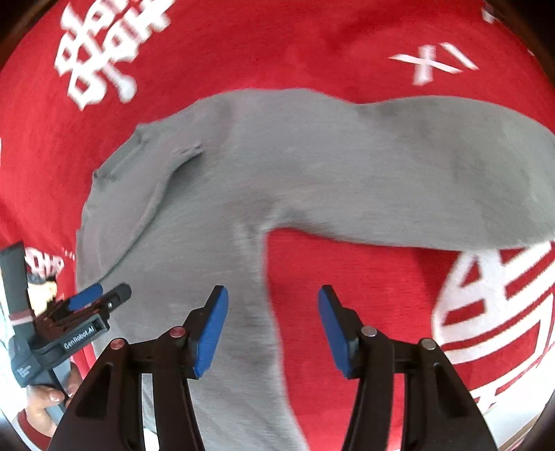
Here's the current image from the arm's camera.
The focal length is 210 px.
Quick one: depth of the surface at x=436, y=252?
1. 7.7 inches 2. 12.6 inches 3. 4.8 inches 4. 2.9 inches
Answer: 3. 4.8 inches
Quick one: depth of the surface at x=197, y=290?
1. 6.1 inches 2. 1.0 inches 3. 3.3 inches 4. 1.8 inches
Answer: 1. 6.1 inches
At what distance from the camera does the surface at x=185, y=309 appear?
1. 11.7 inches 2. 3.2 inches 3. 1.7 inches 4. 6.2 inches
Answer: 4. 6.2 inches
